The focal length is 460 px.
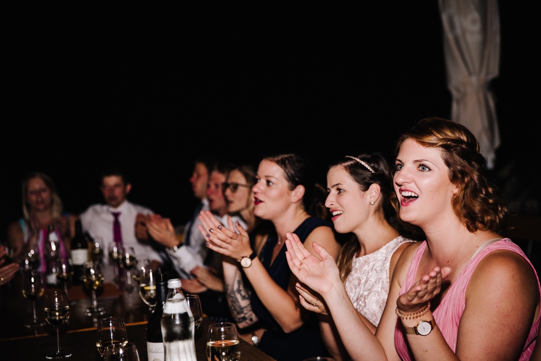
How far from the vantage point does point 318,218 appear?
8.97 feet

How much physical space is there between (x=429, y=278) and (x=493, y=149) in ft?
11.7

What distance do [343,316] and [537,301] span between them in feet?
2.05

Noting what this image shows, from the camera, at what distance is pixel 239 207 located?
3.93 metres

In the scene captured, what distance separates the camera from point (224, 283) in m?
2.79

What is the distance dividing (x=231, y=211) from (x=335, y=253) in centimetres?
156

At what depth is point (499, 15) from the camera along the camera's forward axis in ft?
25.5

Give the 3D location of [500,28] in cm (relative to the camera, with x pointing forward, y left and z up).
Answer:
(782, -390, 257)

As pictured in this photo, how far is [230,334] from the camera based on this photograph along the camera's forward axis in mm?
1317

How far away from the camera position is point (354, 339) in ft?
5.46

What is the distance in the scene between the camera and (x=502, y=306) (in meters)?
1.39

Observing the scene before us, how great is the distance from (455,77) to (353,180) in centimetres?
257

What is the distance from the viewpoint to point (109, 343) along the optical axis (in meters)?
1.43

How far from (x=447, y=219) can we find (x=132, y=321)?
4.84 feet

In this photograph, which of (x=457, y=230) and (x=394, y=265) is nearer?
(x=457, y=230)

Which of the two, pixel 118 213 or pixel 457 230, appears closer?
pixel 457 230

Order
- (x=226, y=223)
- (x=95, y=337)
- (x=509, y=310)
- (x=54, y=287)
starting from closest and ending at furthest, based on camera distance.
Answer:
(x=509, y=310), (x=95, y=337), (x=54, y=287), (x=226, y=223)

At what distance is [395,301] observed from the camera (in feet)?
6.09

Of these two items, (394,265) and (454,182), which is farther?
(394,265)

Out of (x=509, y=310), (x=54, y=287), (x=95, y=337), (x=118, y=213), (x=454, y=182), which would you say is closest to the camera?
(x=509, y=310)

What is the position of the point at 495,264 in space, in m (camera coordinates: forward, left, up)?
(1.45, -0.71, -0.27)

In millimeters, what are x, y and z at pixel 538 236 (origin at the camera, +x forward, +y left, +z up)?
(2675, -1556, -325)

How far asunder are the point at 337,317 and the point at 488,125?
3412mm
